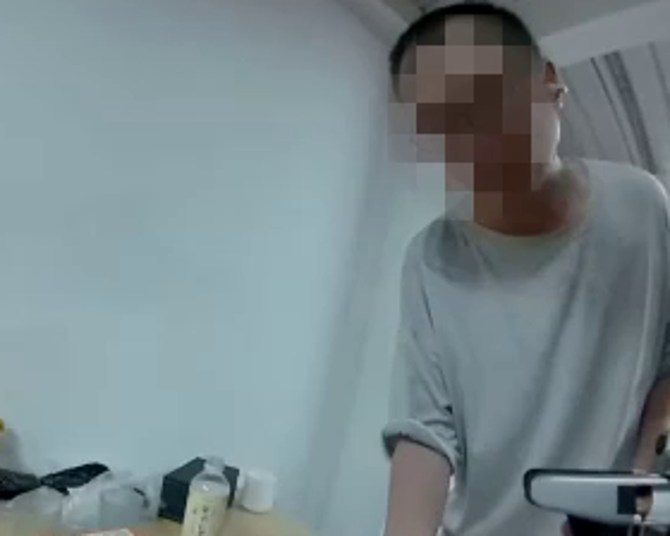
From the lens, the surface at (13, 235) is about 640 millimeters away.
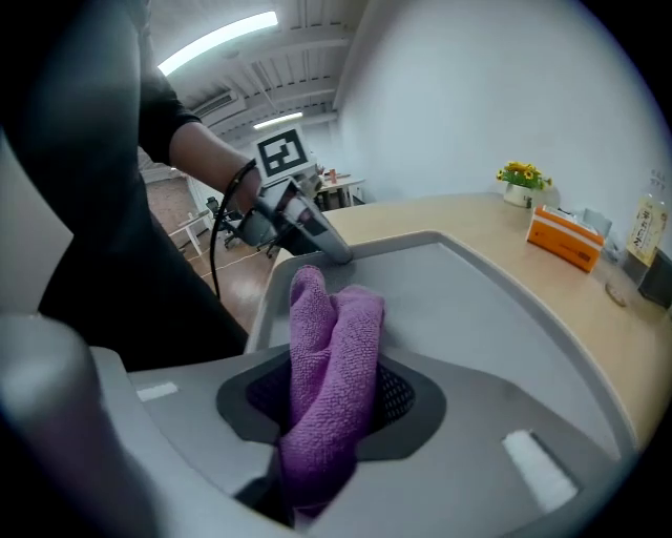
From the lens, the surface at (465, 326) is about 111 millimeters away.
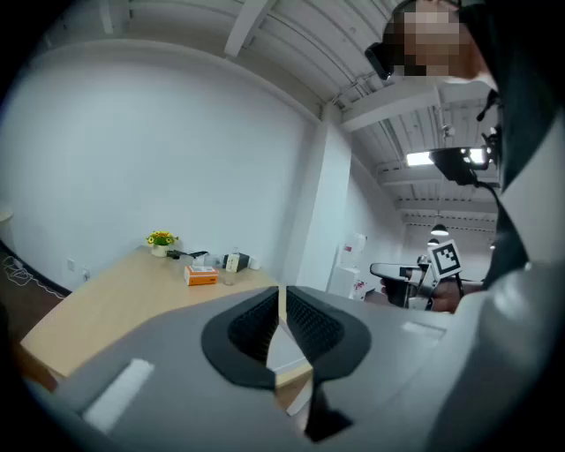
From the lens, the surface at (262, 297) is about 92 millimeters away.
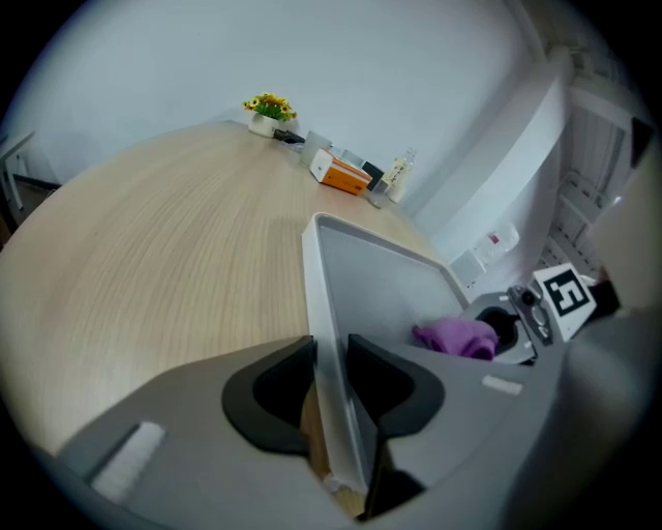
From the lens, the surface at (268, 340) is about 100 millimeters away.
